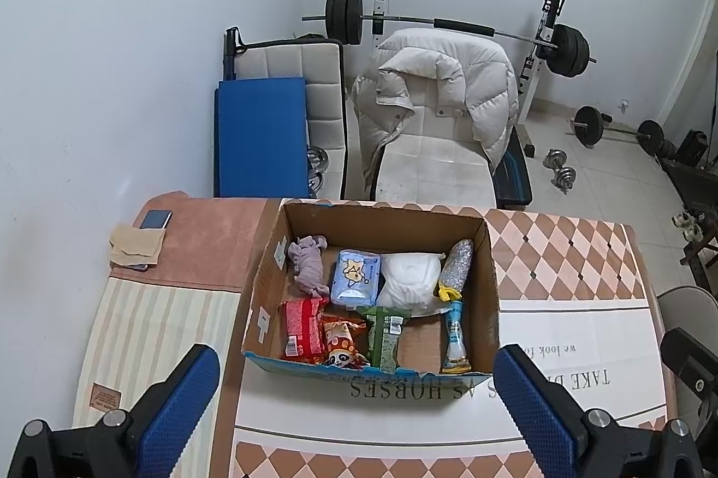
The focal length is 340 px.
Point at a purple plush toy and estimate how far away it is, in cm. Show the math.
Pixel: (310, 261)
Endpoints: (307, 236), (309, 294)
Size in pixels = √((309 − 307)² + (294 − 236)²) = 58 px
Physical size ≈ 9.8 cm
Depth = focal length × physical size ÷ size in pixels = 340 × 9.8 ÷ 58 = 57.4 cm
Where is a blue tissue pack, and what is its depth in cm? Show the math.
Pixel: (355, 278)
Endpoints: (332, 277), (378, 282)
Size in pixels = √((378 − 332)² + (282 − 277)²) = 46 px
Physical size ≈ 7.4 cm
Depth = focal length × physical size ÷ size in pixels = 340 × 7.4 ÷ 46 = 54.7 cm
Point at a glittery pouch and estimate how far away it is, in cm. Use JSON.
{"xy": [456, 269], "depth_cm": 50.4}
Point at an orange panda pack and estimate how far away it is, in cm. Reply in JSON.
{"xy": [342, 342], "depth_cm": 46.1}
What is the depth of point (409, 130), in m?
1.231
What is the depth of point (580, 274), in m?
0.573
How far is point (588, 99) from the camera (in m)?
1.936
